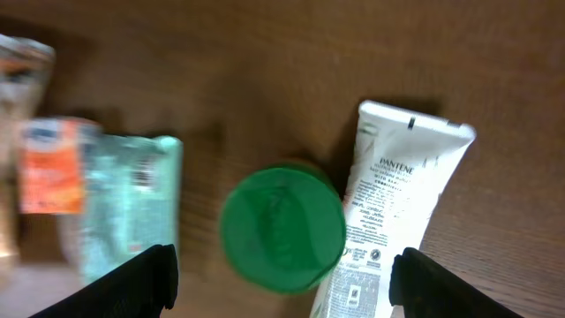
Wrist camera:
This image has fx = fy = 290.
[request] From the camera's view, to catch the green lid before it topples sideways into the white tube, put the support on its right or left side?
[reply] right
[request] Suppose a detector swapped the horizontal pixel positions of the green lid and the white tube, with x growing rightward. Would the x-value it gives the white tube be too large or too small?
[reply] too small
